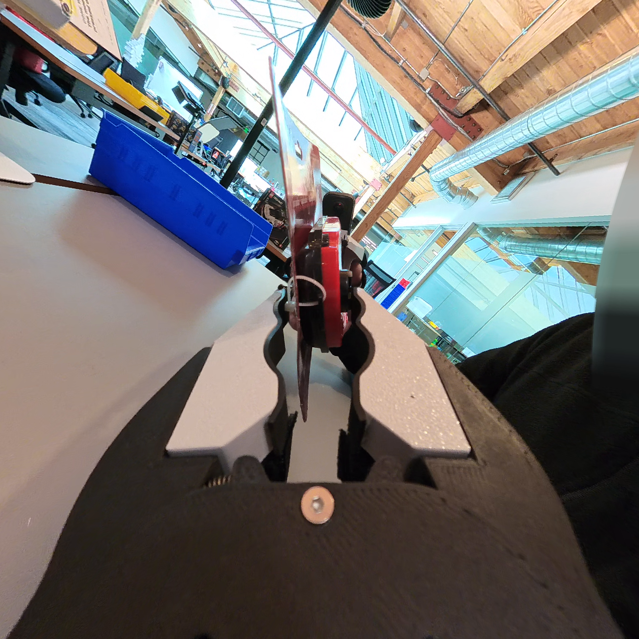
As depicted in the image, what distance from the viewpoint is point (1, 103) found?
6.369ft

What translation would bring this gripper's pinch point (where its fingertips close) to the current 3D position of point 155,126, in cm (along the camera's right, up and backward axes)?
(-131.9, 153.6, -200.5)

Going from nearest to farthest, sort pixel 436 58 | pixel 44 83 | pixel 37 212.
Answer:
1. pixel 37 212
2. pixel 44 83
3. pixel 436 58

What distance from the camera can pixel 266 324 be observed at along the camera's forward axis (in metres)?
0.105

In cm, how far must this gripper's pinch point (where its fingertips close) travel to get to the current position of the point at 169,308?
22.4

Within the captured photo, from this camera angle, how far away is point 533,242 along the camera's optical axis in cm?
369.4

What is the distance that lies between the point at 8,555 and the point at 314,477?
18.5 cm

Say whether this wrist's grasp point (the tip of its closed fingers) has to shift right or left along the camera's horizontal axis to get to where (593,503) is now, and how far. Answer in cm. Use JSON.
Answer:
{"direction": "right", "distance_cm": 22.6}

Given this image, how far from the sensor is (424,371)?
0.083 m

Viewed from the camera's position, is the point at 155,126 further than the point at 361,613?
Yes

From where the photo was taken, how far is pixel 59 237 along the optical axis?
0.271 m

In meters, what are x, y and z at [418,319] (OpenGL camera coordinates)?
(1.654, -0.008, -4.464)

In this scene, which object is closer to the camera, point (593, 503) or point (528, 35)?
point (593, 503)

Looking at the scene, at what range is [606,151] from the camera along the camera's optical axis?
254.3cm

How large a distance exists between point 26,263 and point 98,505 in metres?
0.271

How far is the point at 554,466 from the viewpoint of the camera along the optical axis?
0.859ft

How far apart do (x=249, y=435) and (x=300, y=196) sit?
9.8 cm

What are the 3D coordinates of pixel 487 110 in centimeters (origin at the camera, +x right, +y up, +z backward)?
(211.9, 264.1, -339.1)

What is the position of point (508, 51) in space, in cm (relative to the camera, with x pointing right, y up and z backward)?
(172.9, 245.6, -245.9)

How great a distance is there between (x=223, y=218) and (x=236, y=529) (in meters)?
0.491

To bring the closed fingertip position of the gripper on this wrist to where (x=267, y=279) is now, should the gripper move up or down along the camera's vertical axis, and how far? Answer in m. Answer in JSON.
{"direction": "up", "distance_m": 0.082}

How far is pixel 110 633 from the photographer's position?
0.036 meters

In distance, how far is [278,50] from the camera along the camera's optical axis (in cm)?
487.6

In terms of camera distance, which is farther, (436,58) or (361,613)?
(436,58)

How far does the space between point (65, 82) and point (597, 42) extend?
386.2 centimetres

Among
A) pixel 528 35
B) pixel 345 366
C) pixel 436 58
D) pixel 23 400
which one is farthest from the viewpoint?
pixel 436 58

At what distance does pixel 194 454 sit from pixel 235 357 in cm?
3.3
